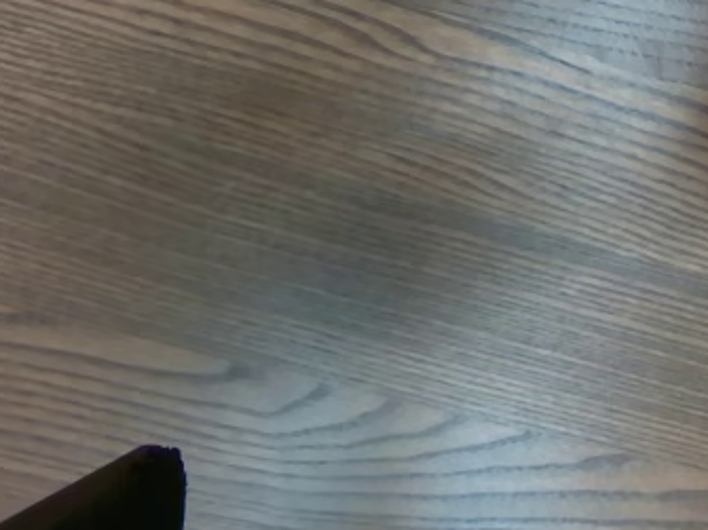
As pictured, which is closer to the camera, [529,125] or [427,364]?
[529,125]

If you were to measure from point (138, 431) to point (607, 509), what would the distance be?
0.717 ft

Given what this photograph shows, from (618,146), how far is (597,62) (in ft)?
0.113

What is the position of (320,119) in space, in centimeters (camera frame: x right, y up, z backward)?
(-1.2, 5.7, -27.5)

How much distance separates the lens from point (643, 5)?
242 mm

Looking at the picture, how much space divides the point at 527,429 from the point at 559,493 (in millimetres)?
37

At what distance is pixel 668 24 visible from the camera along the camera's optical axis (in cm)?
24.3

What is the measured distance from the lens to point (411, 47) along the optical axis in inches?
10.26

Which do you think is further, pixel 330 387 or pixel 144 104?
pixel 330 387

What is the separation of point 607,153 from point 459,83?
0.065 metres

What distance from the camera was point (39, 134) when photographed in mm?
293

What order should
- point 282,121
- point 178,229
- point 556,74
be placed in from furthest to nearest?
point 178,229 > point 282,121 > point 556,74

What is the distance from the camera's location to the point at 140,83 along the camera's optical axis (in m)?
0.281

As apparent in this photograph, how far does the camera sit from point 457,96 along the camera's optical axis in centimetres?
26.4

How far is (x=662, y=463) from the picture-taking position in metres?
0.301

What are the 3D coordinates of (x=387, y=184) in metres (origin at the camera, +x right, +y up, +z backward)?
(0.014, 0.032, -0.279)

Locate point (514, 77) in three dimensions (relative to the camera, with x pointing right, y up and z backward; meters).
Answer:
(0.062, 0.073, -0.258)

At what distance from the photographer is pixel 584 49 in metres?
0.251

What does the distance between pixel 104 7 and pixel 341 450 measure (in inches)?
8.12

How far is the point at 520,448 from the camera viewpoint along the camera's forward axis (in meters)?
0.308

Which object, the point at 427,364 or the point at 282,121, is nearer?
the point at 282,121

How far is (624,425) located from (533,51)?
6.69 inches

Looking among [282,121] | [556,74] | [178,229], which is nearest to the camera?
[556,74]
